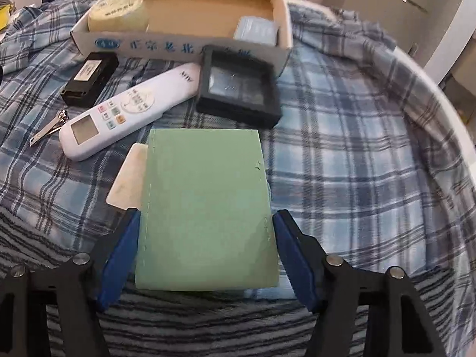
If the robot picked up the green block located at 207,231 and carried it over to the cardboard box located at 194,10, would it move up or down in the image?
up

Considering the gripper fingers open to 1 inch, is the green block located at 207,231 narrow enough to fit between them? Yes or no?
No.

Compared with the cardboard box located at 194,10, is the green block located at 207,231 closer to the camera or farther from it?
closer

